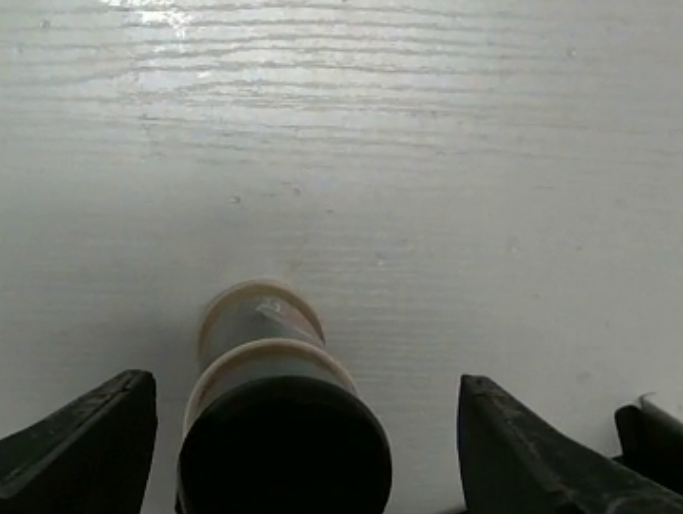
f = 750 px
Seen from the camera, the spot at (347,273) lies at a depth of 241 mm.
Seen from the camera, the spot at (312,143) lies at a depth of 233 mm.
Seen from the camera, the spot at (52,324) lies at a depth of 228 mm.
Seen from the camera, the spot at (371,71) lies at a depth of 233 mm.
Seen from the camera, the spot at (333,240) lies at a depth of 239 mm.
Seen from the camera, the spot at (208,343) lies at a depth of 211 mm.
